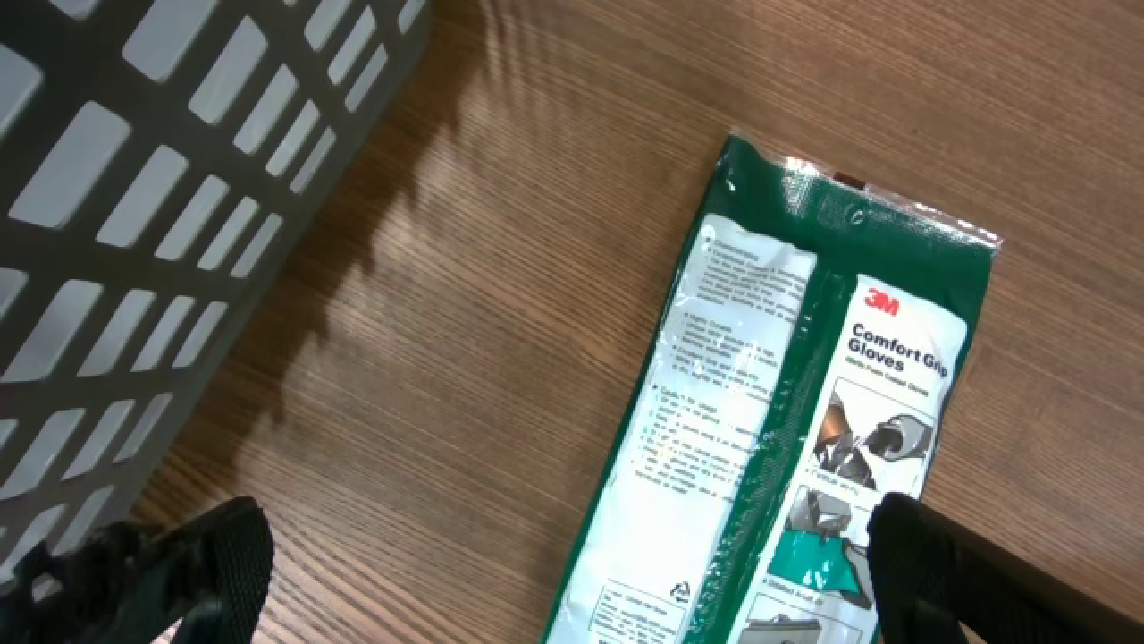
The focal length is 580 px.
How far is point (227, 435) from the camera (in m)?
0.248
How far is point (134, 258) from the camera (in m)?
0.144
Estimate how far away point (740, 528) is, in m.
0.233
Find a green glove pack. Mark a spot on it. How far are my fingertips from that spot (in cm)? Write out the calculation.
Where the fingertips would meet: pixel (568, 528), depth ≈ 9.5 cm
Green glove pack: pixel (805, 360), depth ≈ 24.2 cm
Forward = object depth - fingertip depth = 24.2 - 9.5 = 14.7 cm
Right of the fingertips ≈ 9.7 cm
Down from the fingertips ≈ -1.8 cm
Distance = √(forward² + right² + down²) = √(14.7² + 9.7² + (-1.8)²) = 17.7 cm
